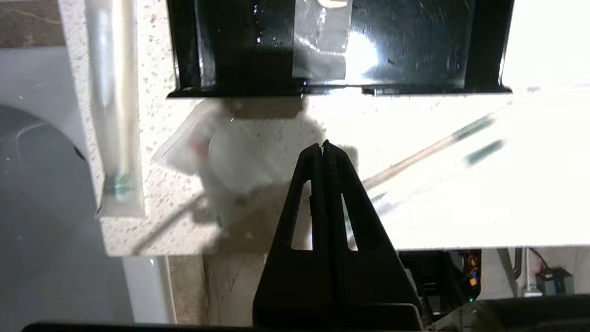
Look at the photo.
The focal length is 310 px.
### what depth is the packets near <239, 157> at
24.2 cm

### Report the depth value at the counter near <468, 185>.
24.6 cm

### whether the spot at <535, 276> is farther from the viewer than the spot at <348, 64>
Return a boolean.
true

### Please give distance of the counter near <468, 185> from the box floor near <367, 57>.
13.0 cm

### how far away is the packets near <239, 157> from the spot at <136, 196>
9.3 cm

